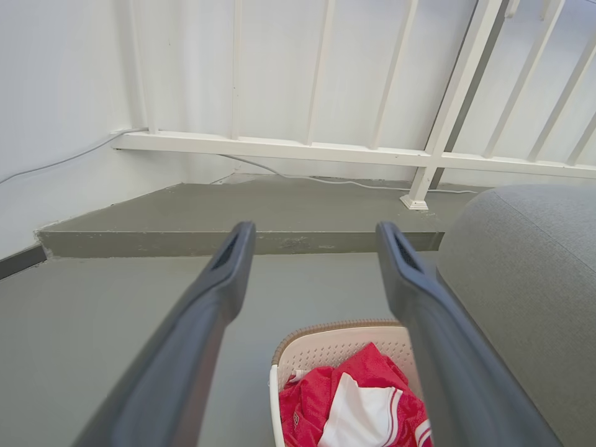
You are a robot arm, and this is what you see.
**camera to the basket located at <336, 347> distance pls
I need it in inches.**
20.0 inches.

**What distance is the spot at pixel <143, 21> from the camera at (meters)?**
0.611 meters.

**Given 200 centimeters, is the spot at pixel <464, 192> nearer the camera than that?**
Yep.

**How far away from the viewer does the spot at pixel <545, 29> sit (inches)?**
28.6 inches.

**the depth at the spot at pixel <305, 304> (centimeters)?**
68.3 centimeters.

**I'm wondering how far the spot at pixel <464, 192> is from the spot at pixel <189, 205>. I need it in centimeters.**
96.7 centimeters.

